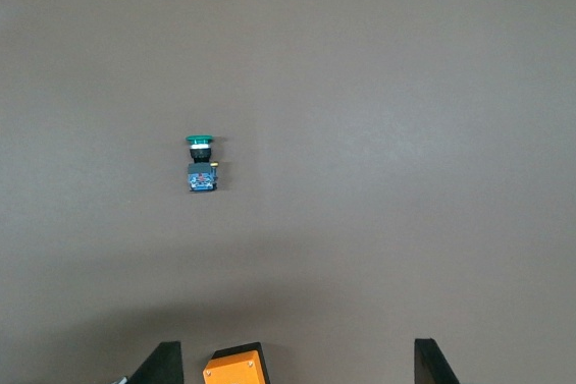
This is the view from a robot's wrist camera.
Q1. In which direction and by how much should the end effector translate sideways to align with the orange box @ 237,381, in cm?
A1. 10.6 centimetres to the left.

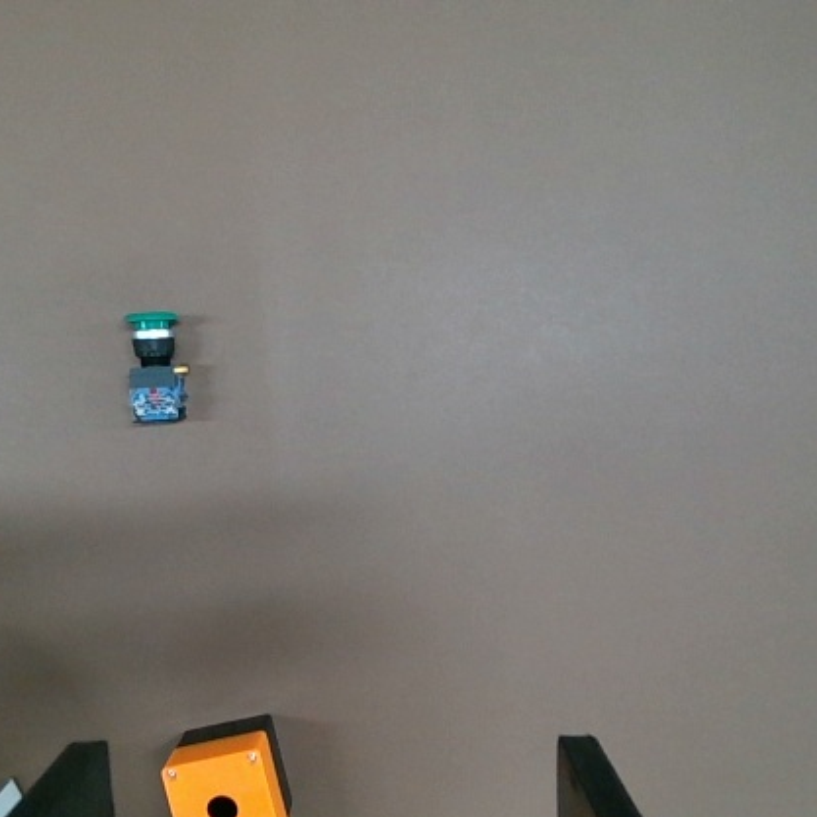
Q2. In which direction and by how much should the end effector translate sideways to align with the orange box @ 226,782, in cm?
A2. 9.9 centimetres to the left.

